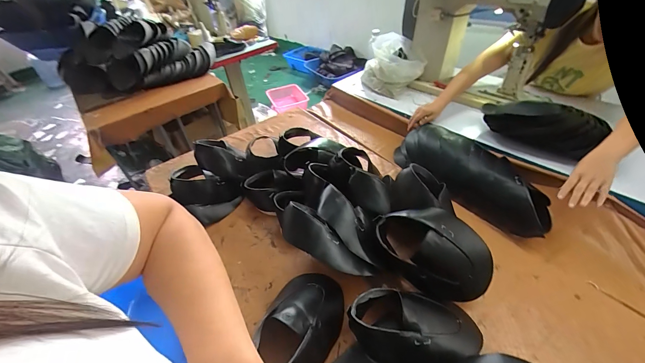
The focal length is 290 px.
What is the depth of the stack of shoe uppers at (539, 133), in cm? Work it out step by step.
Endpoints: (482, 105), (599, 144)
True size ≈ 36.4 cm
Apparent size = √((599 − 482)² + (144 − 105)²) = 123 px
Depth = focal length × true size / apparent size = 290 × 36.4 / 123 = 85.8 cm
